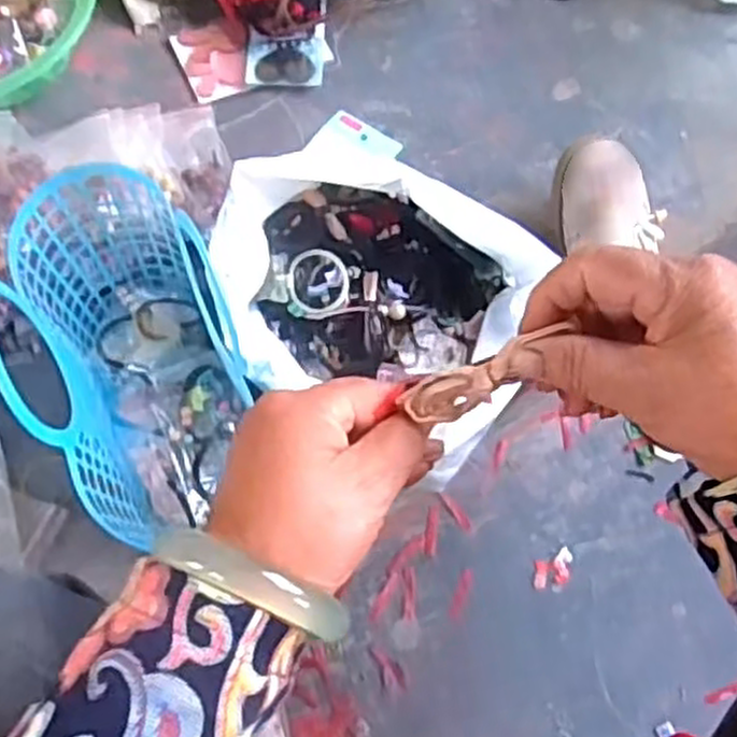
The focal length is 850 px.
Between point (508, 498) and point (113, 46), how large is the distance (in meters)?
0.609

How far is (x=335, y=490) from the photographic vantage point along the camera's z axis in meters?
0.303

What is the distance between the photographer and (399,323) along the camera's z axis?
704mm

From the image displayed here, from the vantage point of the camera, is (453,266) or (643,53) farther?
(643,53)

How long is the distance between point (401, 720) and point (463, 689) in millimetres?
64

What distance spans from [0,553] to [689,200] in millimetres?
671

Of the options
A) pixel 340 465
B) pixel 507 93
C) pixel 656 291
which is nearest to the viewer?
pixel 656 291

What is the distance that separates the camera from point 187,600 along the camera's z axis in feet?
0.944

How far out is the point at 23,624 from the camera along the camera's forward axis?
1.542ft

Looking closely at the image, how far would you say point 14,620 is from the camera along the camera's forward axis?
47.1cm

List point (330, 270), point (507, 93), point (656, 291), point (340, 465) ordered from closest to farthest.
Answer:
point (656, 291) → point (340, 465) → point (330, 270) → point (507, 93)

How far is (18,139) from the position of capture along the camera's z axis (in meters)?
0.825

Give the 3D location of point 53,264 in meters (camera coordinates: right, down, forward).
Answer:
(-0.231, -0.080, 0.679)

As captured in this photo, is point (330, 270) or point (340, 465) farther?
point (330, 270)

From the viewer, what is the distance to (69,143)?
776 mm

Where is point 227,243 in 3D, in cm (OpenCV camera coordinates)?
(-10.3, -9.6, 66.7)

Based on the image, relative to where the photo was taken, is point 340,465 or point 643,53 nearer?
point 340,465

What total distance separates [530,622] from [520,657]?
35 mm

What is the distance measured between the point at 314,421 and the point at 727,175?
63.8 cm

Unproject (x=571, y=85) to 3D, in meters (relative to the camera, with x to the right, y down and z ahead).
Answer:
(0.211, -0.291, 0.838)

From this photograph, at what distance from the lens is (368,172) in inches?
26.30

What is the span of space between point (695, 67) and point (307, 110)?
1.339ft

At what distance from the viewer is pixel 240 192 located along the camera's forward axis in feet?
2.159
